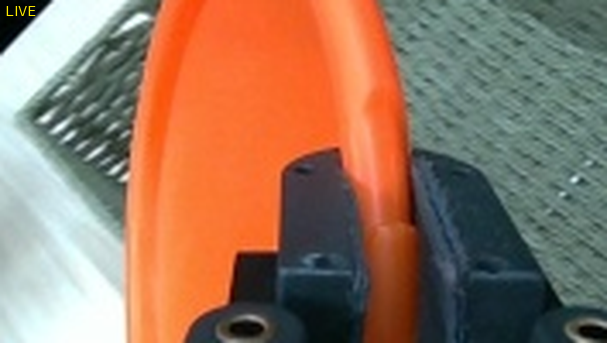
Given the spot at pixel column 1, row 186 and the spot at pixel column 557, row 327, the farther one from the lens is the spot at pixel column 1, row 186.
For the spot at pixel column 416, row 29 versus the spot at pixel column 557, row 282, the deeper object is the spot at pixel column 416, row 29.
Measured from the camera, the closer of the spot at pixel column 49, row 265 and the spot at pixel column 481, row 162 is the spot at pixel column 481, row 162.
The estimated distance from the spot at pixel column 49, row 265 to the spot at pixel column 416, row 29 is 10.7in.
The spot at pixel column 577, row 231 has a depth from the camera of 13.6in.
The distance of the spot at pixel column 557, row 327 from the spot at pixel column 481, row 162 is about 12.6in.
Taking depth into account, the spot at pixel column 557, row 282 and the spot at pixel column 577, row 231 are 1.0in apart.
